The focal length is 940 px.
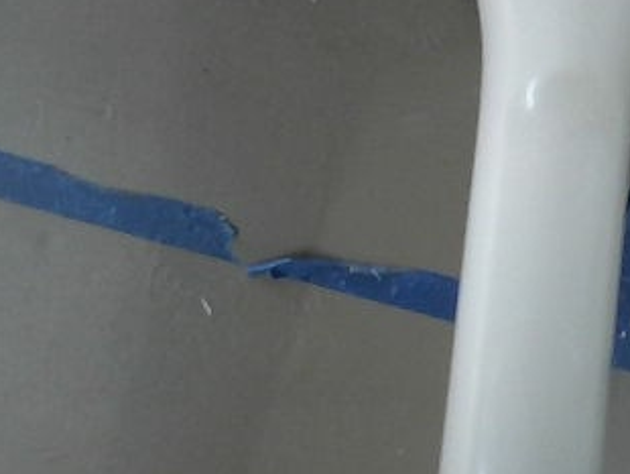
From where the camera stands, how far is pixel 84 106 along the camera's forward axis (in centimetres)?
19.9

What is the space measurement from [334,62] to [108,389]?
0.088m

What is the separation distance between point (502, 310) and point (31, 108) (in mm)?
114

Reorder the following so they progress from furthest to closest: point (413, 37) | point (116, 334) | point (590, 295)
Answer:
point (116, 334) → point (413, 37) → point (590, 295)

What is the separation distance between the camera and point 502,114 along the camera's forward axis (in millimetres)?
137

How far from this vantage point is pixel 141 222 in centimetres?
20.4

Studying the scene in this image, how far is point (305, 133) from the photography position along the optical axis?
0.647 feet

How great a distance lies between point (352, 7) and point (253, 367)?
0.080m

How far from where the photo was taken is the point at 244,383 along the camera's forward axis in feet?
0.694

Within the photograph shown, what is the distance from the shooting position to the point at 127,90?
0.198m

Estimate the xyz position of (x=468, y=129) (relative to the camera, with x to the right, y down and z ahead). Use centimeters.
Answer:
(3.2, -2.2, 19.4)

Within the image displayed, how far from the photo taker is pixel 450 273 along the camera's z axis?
202 millimetres

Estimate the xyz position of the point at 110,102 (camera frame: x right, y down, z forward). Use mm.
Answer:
(-41, -27, 199)

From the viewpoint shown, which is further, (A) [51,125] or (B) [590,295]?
(A) [51,125]

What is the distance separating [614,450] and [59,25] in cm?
15.0

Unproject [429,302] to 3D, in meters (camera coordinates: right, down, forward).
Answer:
(0.025, 0.014, 0.204)

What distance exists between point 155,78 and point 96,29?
0.015 meters

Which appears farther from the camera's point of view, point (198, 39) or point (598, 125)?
point (198, 39)

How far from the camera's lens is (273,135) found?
0.198 m

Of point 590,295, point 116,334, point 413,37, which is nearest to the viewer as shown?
point 590,295

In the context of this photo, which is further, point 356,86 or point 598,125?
point 356,86

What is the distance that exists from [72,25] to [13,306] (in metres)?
0.061

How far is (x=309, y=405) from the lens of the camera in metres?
0.212
